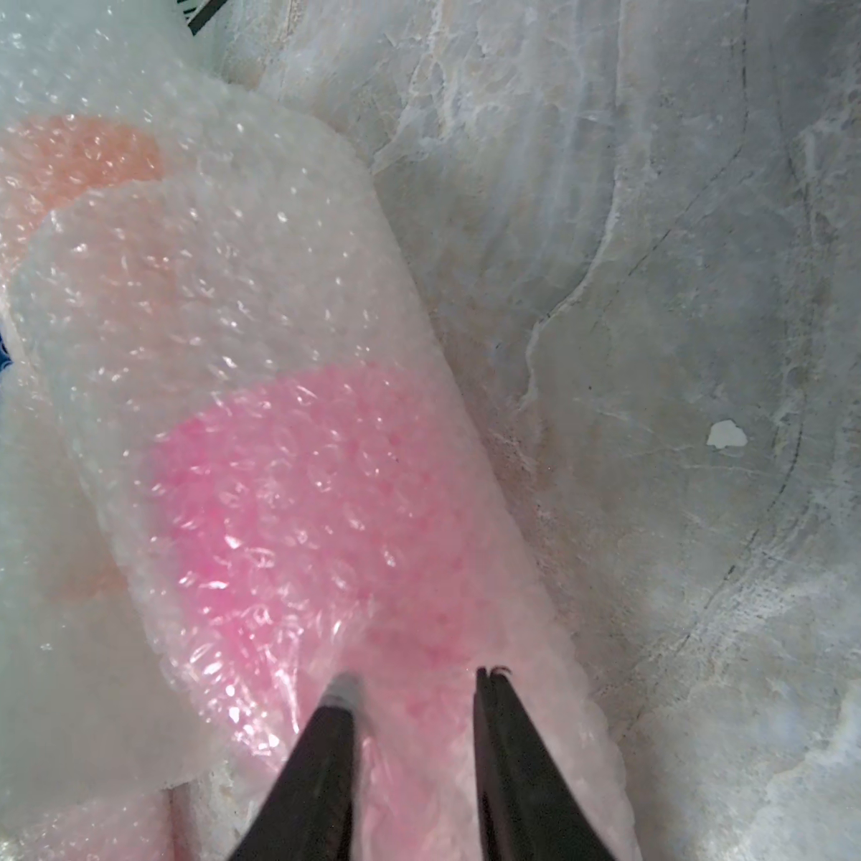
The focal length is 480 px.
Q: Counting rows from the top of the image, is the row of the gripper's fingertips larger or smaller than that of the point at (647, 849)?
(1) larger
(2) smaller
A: 2
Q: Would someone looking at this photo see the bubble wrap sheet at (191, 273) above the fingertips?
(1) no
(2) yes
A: 2
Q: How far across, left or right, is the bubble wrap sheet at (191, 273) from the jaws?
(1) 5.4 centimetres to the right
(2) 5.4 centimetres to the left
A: 2
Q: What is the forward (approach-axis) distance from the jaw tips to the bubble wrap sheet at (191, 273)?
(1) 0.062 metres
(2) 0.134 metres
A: 1
